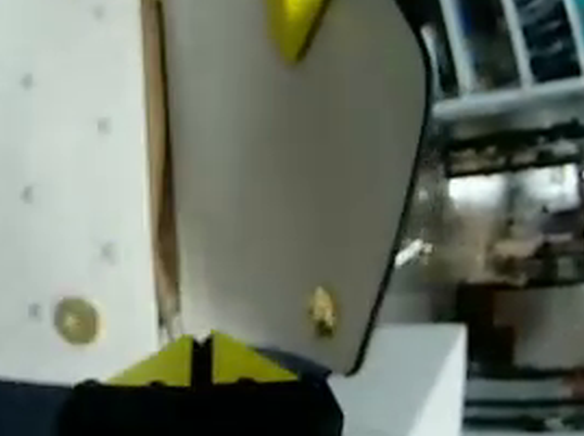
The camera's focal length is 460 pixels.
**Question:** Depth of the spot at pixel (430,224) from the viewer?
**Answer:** The camera is 155.2 inches from the spot at pixel (430,224).

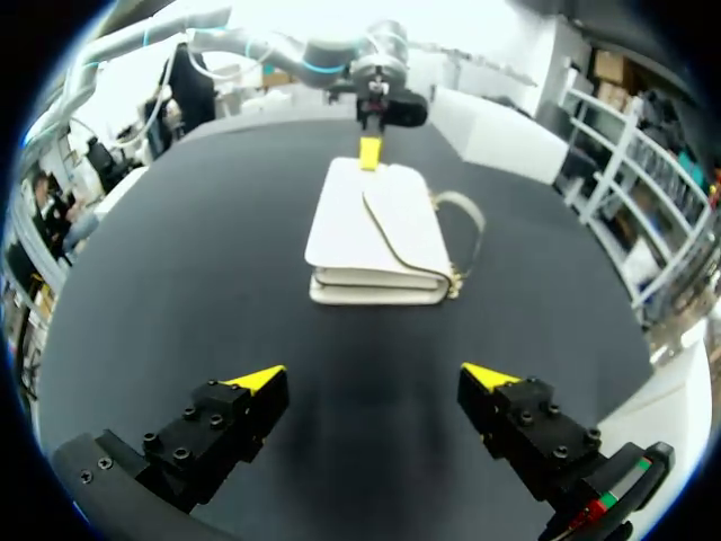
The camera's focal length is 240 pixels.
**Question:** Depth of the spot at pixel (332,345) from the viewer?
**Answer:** The camera is 8.3 inches from the spot at pixel (332,345).

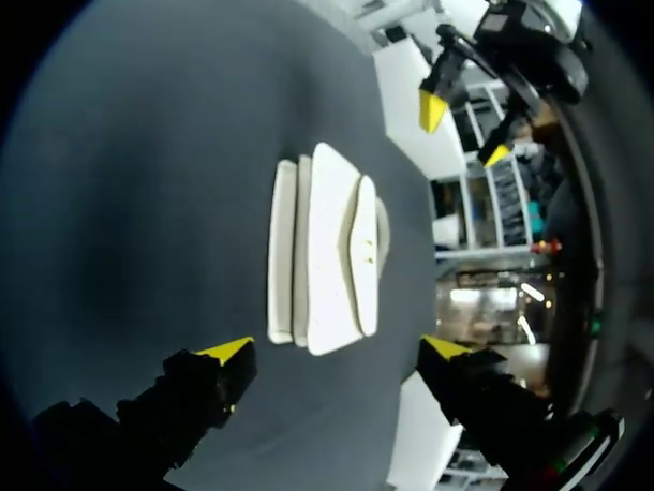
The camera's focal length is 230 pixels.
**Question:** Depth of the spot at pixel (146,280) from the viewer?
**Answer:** The camera is 5.3 inches from the spot at pixel (146,280).

